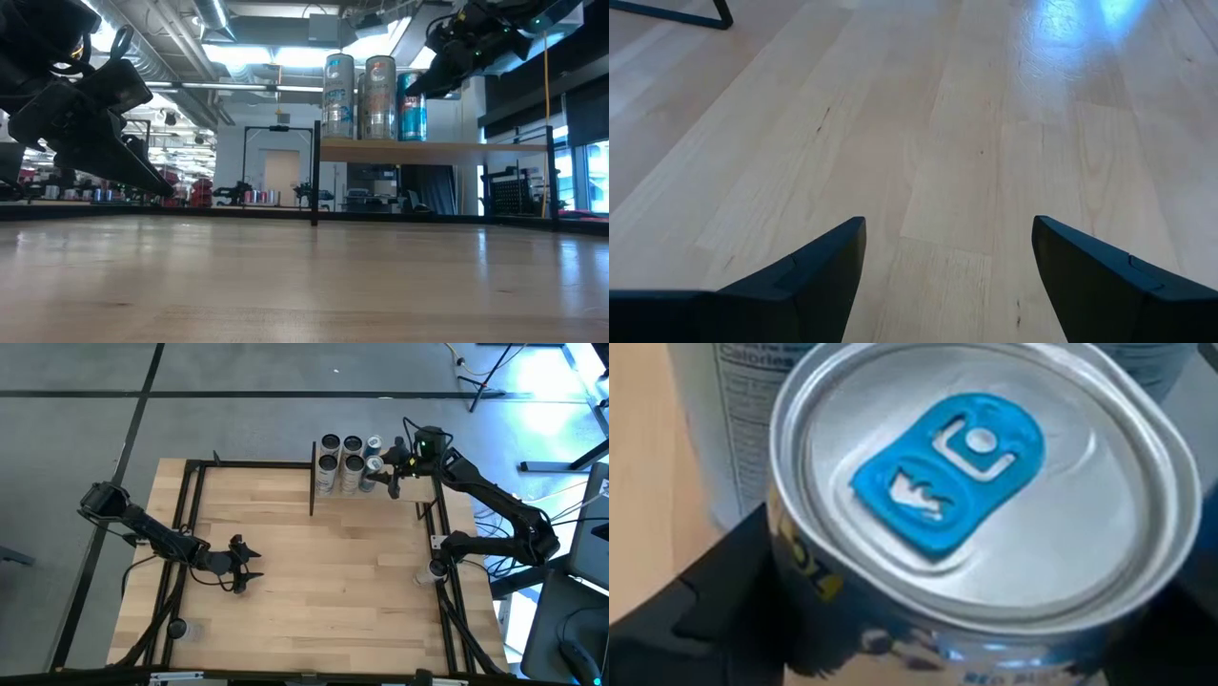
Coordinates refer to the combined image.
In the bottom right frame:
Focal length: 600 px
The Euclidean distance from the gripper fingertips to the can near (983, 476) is 37 millimeters.
